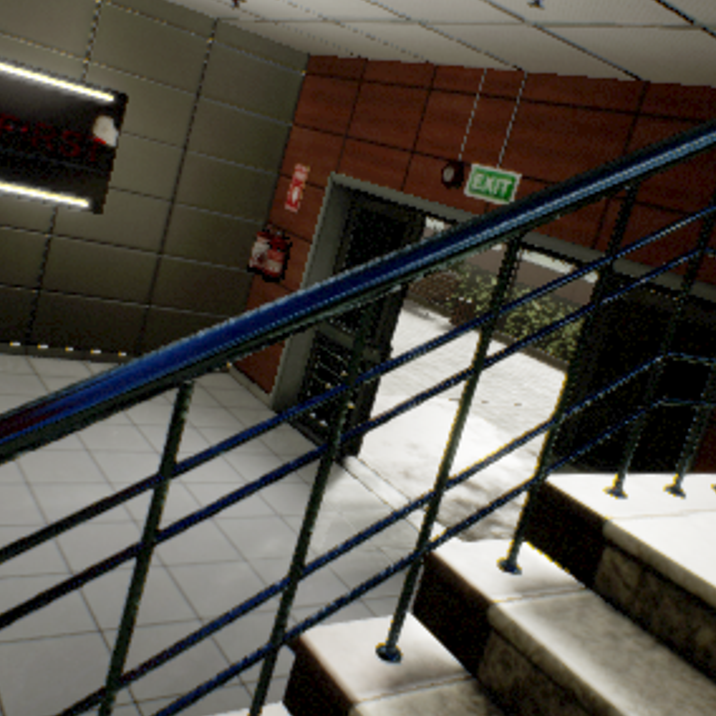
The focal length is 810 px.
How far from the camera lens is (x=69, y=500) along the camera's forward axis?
4941mm

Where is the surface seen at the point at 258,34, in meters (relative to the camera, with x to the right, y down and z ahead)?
(-0.91, -2.99, 7.27)

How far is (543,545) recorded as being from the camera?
195 centimetres

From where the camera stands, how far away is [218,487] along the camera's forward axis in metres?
5.67

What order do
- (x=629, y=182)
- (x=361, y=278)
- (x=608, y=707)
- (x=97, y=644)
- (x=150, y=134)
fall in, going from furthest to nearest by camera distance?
(x=150, y=134)
(x=97, y=644)
(x=629, y=182)
(x=608, y=707)
(x=361, y=278)

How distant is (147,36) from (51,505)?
415cm

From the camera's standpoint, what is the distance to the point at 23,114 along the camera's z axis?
651cm

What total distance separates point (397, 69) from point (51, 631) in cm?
489

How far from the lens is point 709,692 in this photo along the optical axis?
1537 mm

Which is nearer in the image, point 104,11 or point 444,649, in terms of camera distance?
point 444,649

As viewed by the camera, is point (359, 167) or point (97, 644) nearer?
point (97, 644)

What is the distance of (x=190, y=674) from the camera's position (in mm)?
3712

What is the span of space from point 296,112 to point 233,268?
166 centimetres

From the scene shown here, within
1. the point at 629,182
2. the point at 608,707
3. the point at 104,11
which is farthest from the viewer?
the point at 104,11

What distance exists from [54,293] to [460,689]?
20.9 ft

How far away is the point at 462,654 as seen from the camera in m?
1.73

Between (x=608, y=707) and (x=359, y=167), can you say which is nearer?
(x=608, y=707)

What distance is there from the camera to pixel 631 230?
4.61 m

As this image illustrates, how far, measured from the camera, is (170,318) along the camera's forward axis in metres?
7.86

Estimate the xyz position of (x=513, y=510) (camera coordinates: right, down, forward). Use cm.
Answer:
(130, 125, 675)

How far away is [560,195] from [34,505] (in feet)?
13.6

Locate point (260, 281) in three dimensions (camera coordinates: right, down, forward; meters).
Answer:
(-0.96, -0.79, 8.06)

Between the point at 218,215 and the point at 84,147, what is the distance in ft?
4.60
